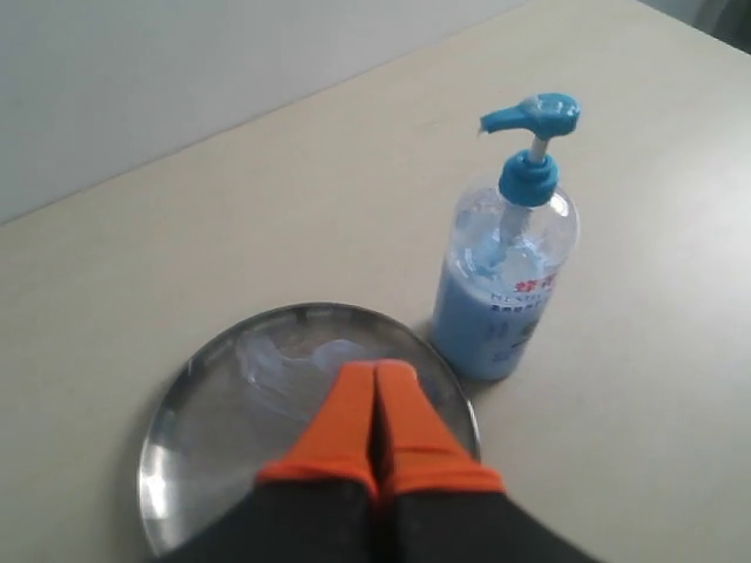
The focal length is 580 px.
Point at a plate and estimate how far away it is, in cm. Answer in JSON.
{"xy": [243, 398], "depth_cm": 48.5}
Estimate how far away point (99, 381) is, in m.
0.50
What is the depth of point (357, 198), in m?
0.64
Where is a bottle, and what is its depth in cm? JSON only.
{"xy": [514, 233], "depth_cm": 39.3}
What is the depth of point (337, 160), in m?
0.68
